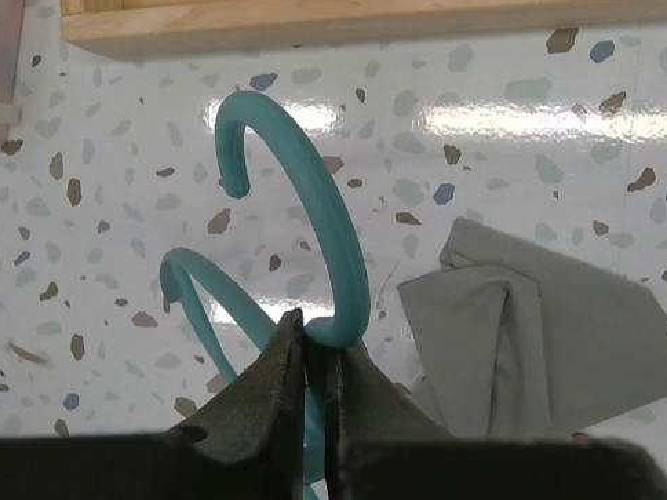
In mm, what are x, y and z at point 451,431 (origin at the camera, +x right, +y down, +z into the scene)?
(78, 120, 354)

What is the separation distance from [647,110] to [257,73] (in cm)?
25.4

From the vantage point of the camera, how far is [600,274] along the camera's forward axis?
1.121ft

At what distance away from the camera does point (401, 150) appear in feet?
1.166

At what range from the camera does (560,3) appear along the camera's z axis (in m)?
0.280

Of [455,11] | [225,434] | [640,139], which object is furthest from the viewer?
[640,139]

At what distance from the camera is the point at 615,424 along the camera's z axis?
354 mm

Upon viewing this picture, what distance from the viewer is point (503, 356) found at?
1.130 ft

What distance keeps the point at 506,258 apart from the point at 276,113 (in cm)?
27.0

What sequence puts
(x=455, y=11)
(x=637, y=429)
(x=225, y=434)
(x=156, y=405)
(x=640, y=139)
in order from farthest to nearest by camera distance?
(x=156, y=405) > (x=637, y=429) > (x=640, y=139) > (x=455, y=11) > (x=225, y=434)

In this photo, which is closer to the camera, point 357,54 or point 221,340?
point 357,54

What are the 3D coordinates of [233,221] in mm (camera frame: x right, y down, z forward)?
(-71, -21, 384)

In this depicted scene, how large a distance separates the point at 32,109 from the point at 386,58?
26.5 cm

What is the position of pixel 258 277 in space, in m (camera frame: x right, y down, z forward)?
(-0.053, 0.019, 0.387)

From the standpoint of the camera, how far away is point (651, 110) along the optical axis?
0.323 meters

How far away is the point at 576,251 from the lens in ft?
1.126

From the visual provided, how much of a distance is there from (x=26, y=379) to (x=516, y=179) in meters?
0.401

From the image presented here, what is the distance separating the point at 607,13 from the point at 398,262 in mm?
196

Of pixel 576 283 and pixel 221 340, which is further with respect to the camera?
pixel 221 340

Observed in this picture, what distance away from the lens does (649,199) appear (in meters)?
0.330

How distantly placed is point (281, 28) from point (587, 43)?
0.625 ft

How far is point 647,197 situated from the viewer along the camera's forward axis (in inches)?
13.01

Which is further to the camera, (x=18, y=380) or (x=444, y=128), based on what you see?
(x=18, y=380)
